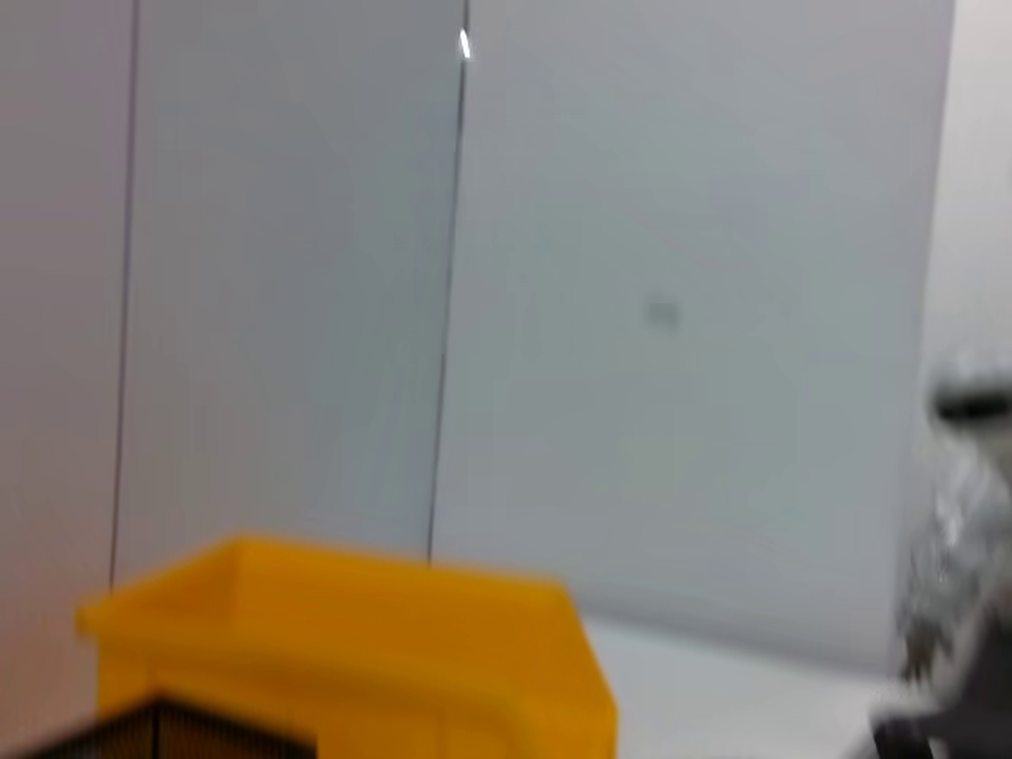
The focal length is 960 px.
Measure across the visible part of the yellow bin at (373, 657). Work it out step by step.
True span ≈ 25.3 cm
Edges: (79, 617), (609, 695)
Apparent span = sqrt((609 - 79)^2 + (695 - 617)^2) = 536 px
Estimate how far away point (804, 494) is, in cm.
80.3
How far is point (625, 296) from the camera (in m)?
0.840
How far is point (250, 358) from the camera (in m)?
0.618
